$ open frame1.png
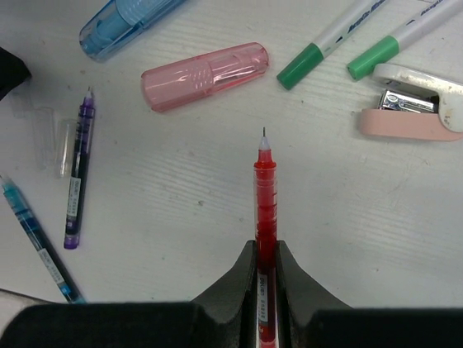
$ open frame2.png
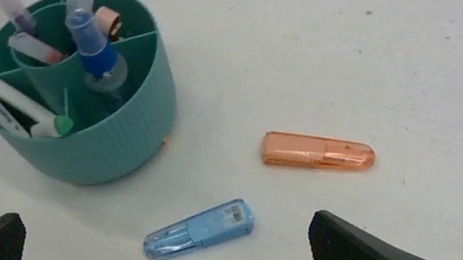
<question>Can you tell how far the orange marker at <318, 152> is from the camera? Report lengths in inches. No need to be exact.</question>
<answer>15</answer>
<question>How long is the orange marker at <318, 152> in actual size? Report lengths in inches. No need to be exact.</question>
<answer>3</answer>
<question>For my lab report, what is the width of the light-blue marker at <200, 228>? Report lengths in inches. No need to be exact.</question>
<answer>1</answer>
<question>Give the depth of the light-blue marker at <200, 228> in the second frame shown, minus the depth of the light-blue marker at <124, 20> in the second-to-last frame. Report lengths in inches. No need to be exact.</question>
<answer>6</answer>
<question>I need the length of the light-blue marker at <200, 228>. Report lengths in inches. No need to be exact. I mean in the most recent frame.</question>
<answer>3</answer>
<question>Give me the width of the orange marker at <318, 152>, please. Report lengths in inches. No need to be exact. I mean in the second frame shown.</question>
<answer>1</answer>
